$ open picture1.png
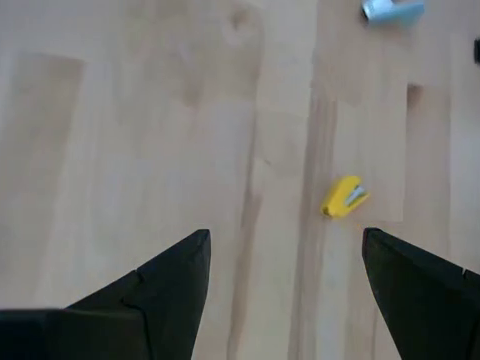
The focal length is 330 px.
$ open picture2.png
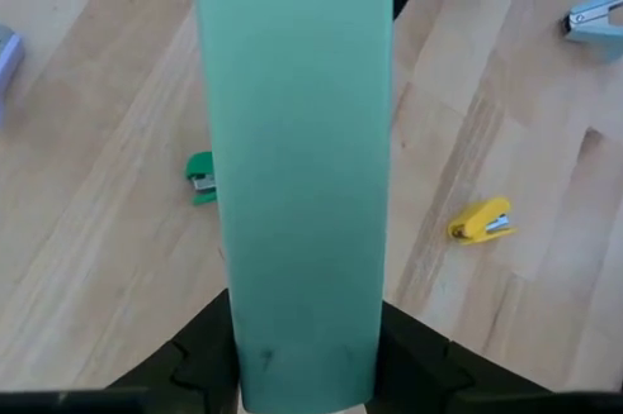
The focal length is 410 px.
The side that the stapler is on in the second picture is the right.
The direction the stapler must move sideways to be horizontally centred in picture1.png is left.
